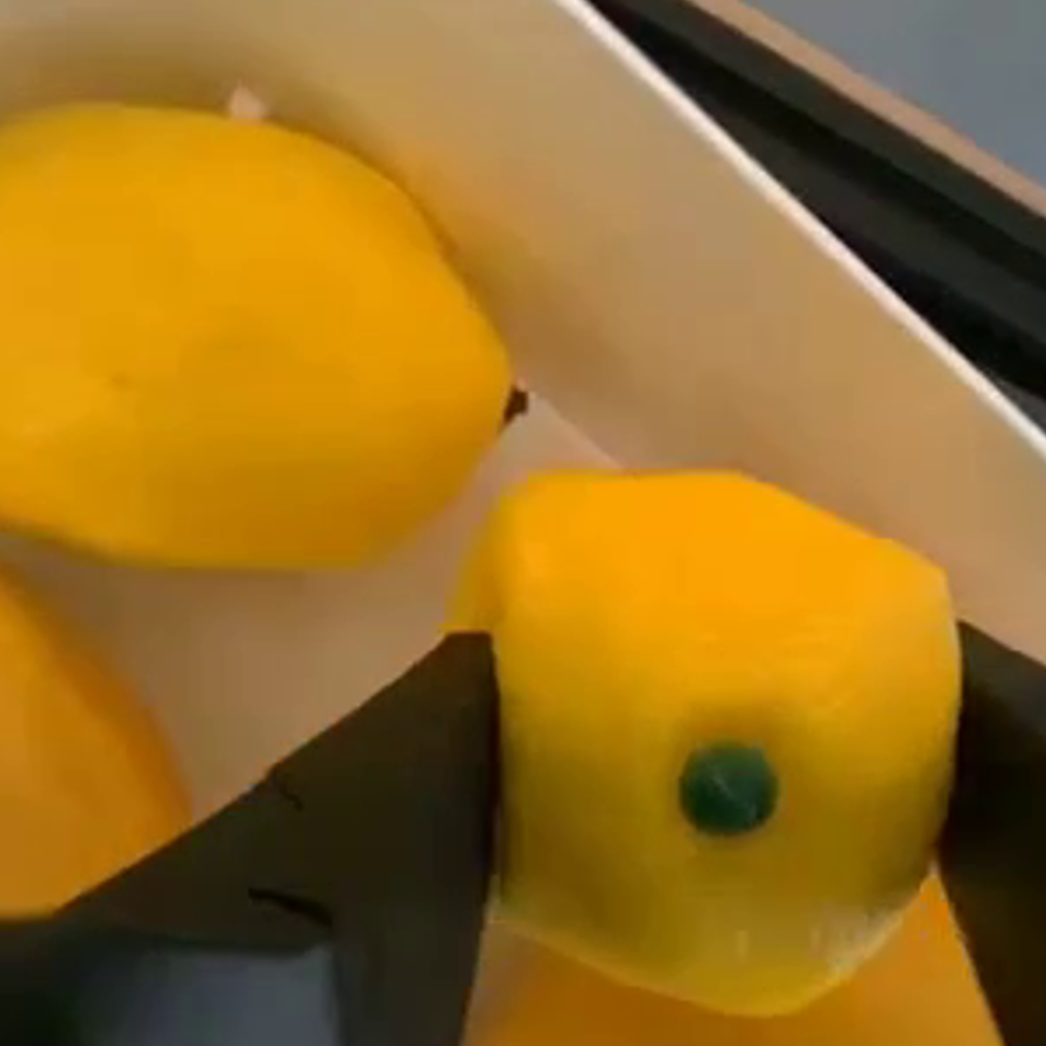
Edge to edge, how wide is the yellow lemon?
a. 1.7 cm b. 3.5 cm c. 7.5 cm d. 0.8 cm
b
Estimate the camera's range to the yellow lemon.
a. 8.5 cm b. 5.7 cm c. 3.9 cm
a
